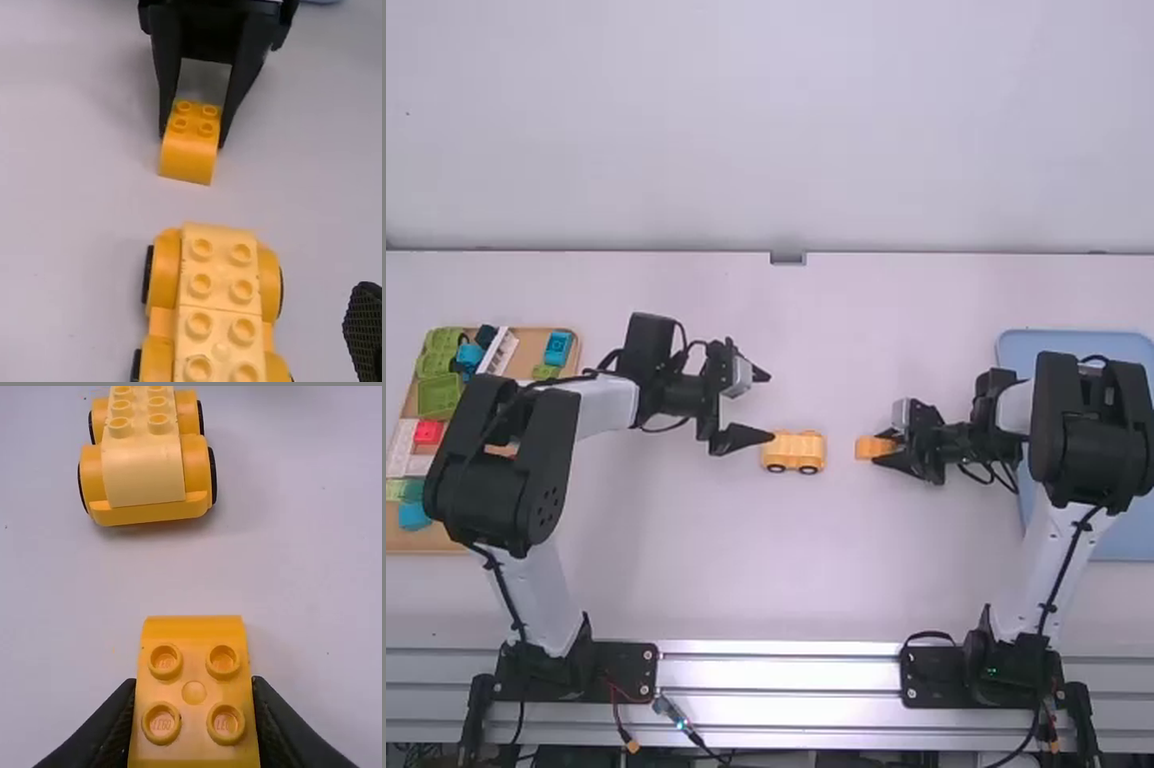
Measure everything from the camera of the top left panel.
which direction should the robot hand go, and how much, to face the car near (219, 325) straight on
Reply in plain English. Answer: Just 29 mm right and 54 mm down.
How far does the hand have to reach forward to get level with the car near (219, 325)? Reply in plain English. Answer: Looks like 44 mm.
